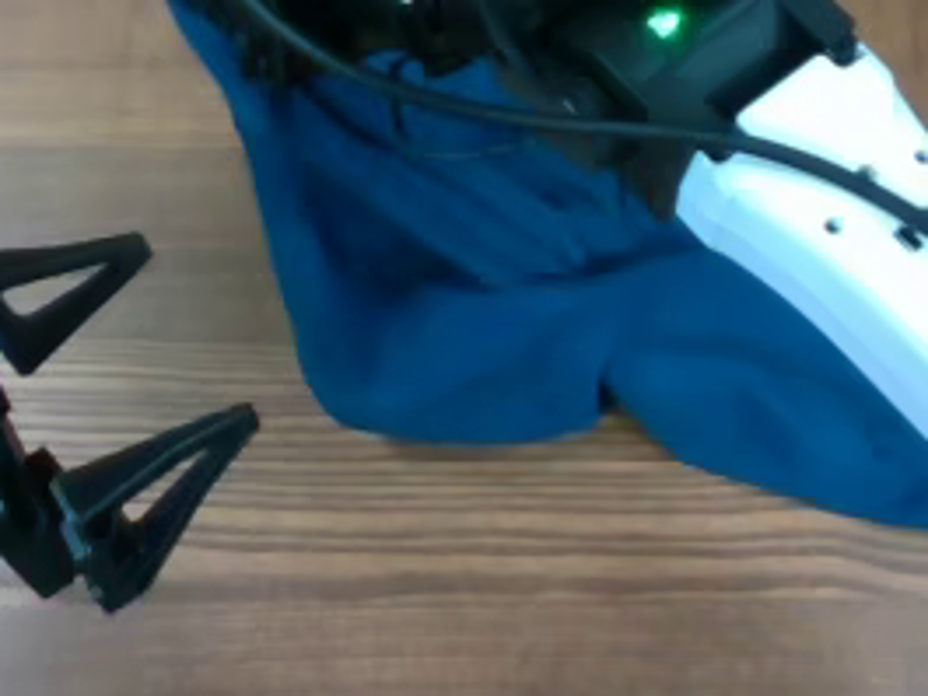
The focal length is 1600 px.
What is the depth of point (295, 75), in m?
0.581
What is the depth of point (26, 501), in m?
0.593
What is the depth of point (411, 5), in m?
0.560
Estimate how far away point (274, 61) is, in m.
0.574
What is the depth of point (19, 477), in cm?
59.9
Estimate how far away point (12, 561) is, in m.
0.561
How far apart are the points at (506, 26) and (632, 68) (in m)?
0.082
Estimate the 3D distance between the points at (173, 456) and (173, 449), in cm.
0.3
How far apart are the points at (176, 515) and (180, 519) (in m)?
0.003
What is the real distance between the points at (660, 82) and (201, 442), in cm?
21.2
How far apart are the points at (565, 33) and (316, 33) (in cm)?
13.2
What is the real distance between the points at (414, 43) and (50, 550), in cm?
22.6
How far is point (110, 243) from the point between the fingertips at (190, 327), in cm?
4.9
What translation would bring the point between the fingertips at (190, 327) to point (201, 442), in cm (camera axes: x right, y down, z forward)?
0.8, 3.8, -4.2
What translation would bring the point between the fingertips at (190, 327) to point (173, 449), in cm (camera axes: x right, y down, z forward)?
-0.1, 4.0, -5.0
